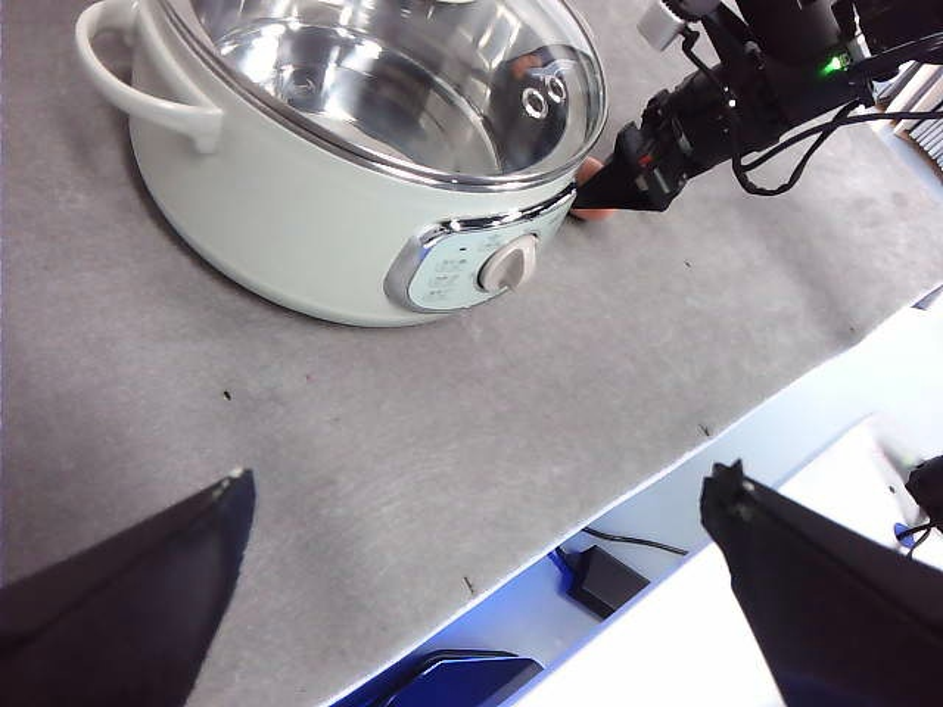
> Test item: indicate whether the pot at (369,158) is located left or right of the gripper.
Left.
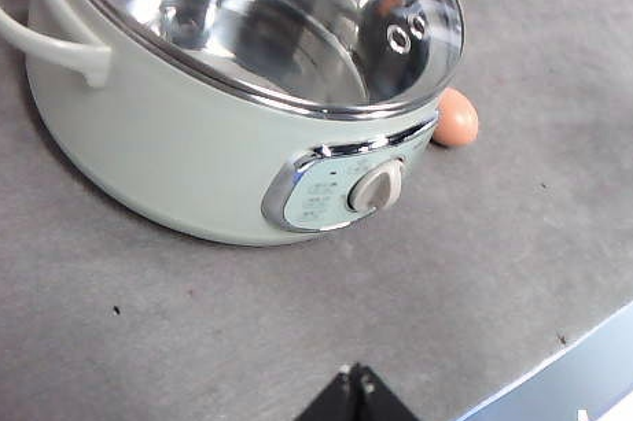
> Test item: indicate whether the egg is located left or right of the gripper.
Right.
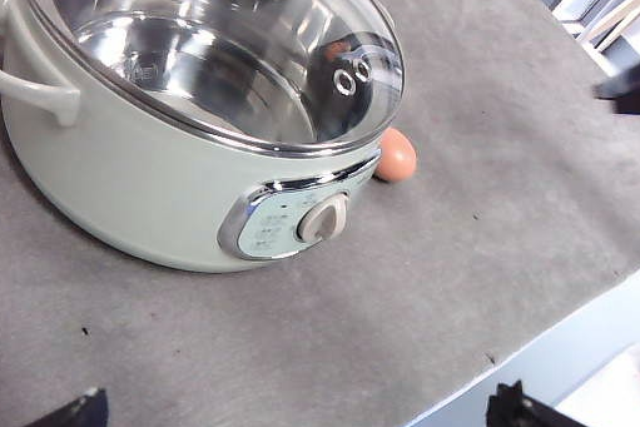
> Test item: indicate whether the lid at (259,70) is located left or right of the gripper.
Left.
